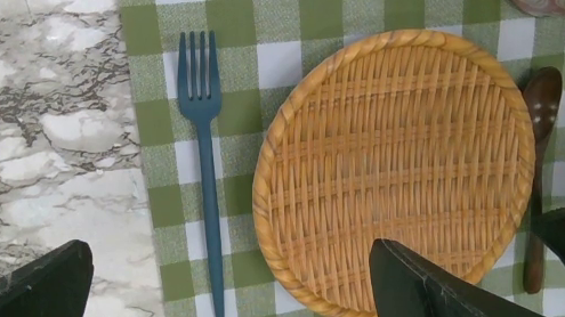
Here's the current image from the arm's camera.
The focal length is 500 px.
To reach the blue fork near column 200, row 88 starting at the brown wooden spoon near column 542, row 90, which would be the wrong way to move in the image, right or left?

right

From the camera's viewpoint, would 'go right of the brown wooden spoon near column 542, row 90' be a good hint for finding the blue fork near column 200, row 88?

no

